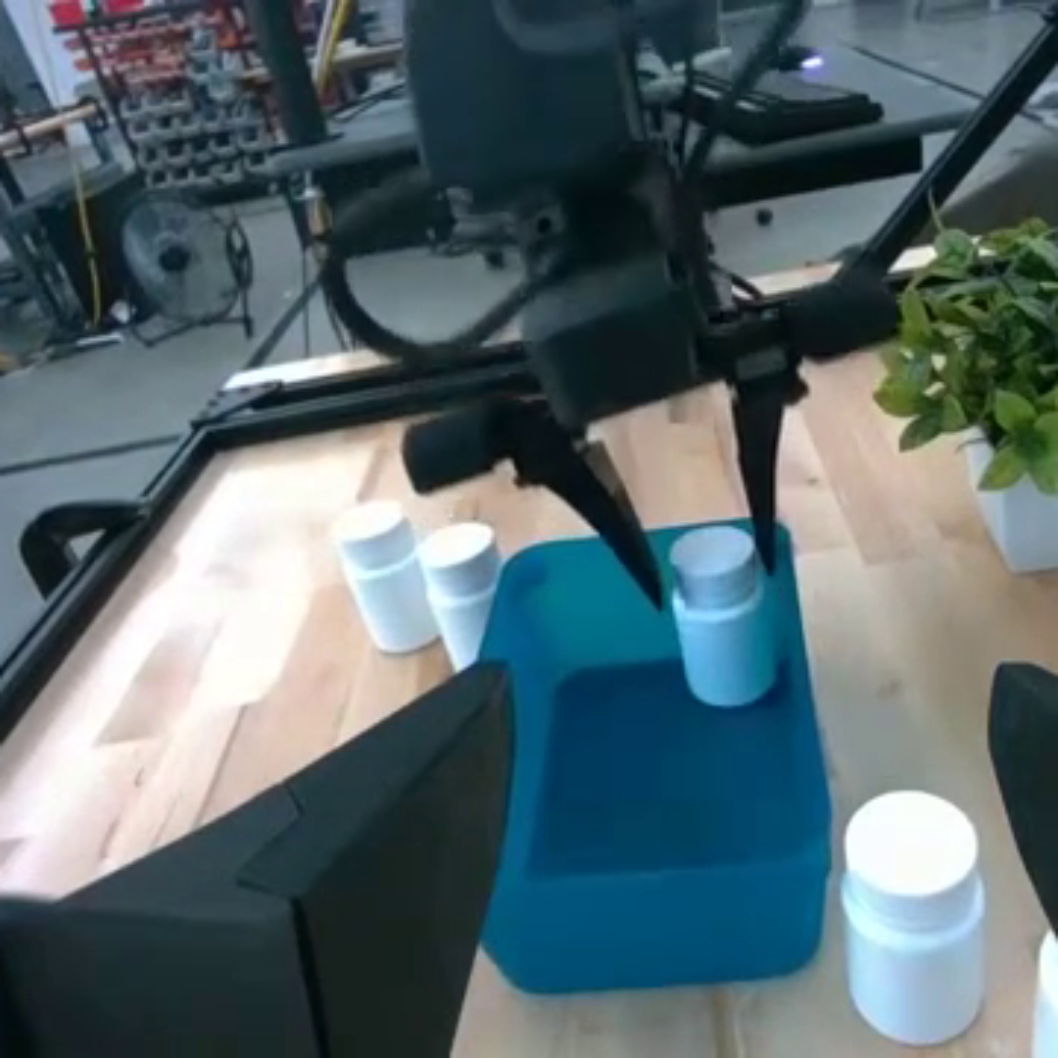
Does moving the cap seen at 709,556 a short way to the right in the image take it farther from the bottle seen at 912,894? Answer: no
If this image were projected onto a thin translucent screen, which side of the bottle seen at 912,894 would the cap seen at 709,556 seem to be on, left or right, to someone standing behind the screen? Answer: right
